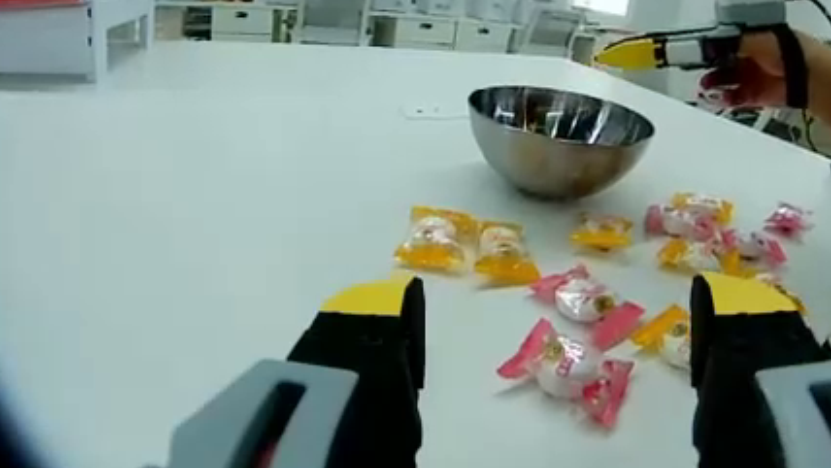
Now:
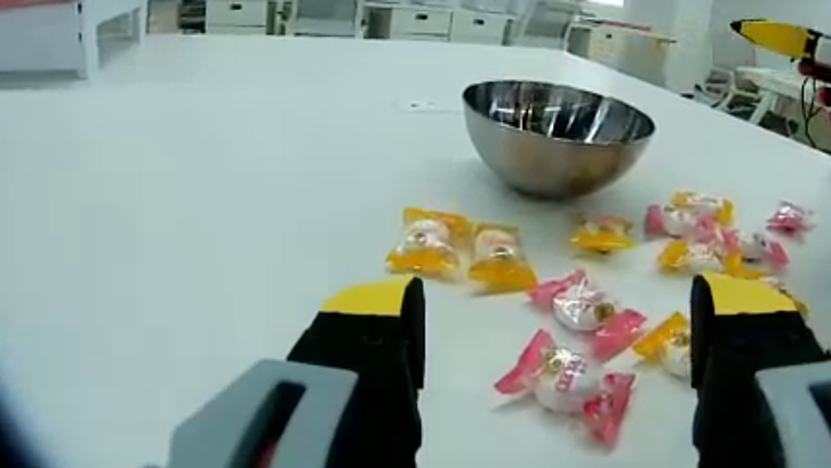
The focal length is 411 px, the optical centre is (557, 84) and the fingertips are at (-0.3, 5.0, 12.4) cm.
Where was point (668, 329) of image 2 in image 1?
[666, 321]
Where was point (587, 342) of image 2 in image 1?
[587, 332]
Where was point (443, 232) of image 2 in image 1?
[450, 229]
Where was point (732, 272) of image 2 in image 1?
[730, 270]
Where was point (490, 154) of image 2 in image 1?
[494, 155]
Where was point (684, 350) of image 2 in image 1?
[681, 341]
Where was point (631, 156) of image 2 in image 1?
[632, 157]
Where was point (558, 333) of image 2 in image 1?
[559, 323]
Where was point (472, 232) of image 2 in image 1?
[478, 229]
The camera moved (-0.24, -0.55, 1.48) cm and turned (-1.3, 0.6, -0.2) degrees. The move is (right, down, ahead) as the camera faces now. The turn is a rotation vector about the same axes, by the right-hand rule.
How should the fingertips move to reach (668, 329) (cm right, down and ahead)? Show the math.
Match in image 1: (666, 321)
Lens distortion: too large to triangulate
Depth ≈ 22.3 cm
Right of the camera ≈ 7.1 cm
Down from the camera ≈ 15.7 cm
Offset = (right, down, depth) - fingertips = (7.1, 15.7, 22.3) - (-0.3, 5.0, 12.4) = (7.4, 10.7, 9.9) cm
If I closed now, would that point be between the fingertips? no
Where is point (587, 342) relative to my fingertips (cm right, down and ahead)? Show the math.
Match in image 1: (587, 332)
Lens distortion: too large to triangulate
Depth ≈ 21.9 cm
Right of the camera ≈ 1.9 cm
Down from the camera ≈ 16.1 cm
Offset = (right, down, depth) - fingertips = (1.9, 16.1, 21.9) - (-0.3, 5.0, 12.4) = (2.2, 11.1, 9.5) cm
If I closed now, would that point be between the fingertips? no
